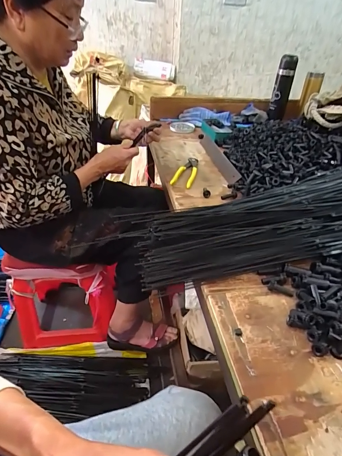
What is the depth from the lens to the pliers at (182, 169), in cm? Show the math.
Edge pixels: (170, 185), (198, 160)
True size parallel to the image plane ≈ 10.1 cm
Size in the image = √((198 − 170)² + (185 − 160)²) = 38 px
Focal length ≈ 300 px
Distance = focal length × true size / size in the image = 300 × 10.1 / 38 = 79.7 cm
